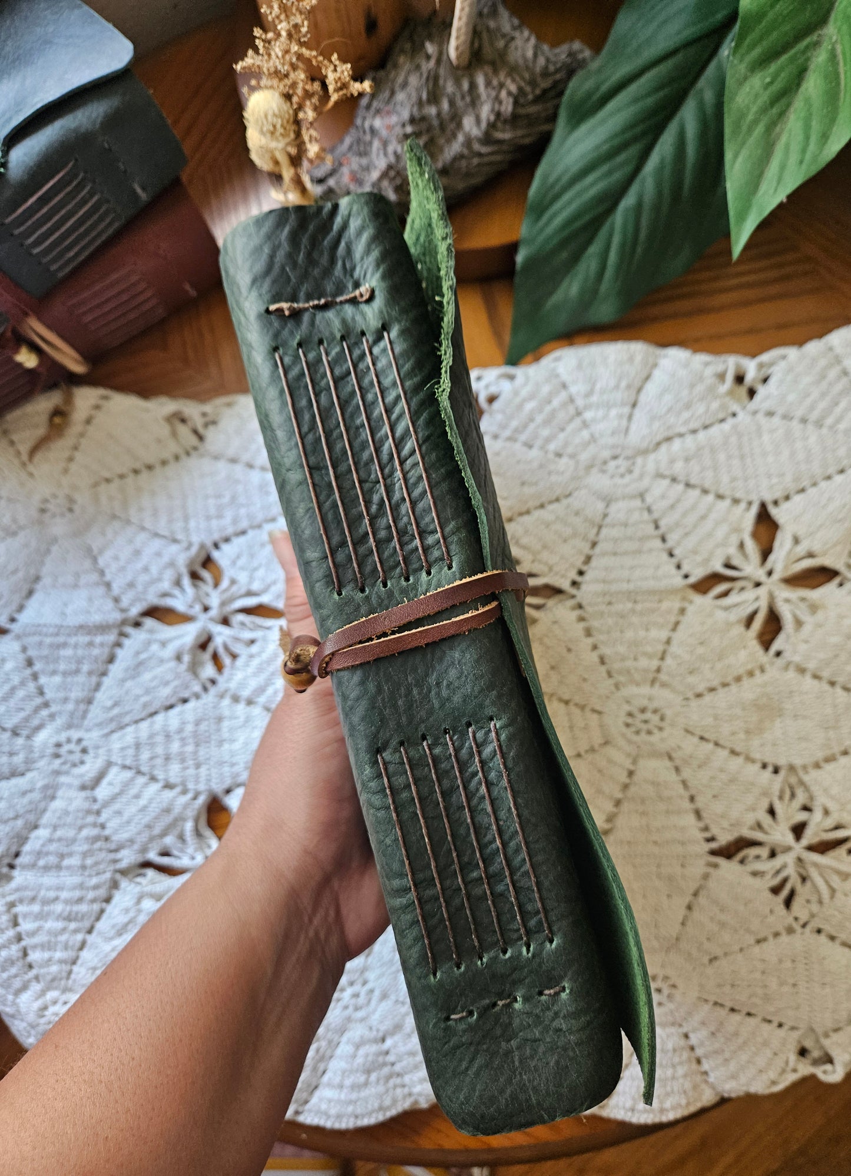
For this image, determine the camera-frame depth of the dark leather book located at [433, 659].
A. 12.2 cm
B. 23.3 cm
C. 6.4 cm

B. 23.3 cm

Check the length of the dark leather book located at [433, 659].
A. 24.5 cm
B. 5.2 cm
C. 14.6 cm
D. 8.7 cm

A. 24.5 cm

